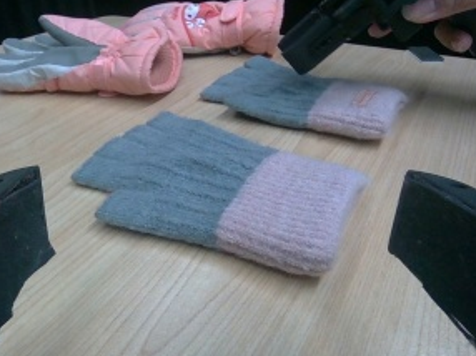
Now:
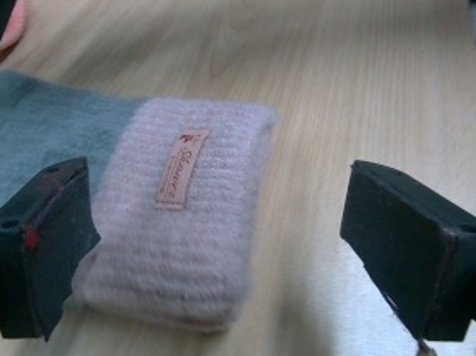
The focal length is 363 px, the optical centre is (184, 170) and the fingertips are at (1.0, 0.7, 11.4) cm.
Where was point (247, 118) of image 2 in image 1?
[345, 177]
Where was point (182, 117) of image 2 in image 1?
[299, 165]
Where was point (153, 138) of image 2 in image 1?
[279, 174]
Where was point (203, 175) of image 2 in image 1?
[314, 199]
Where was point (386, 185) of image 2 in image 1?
[455, 200]
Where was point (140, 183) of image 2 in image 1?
[268, 196]
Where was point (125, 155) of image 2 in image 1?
[258, 178]
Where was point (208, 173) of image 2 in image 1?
[317, 198]
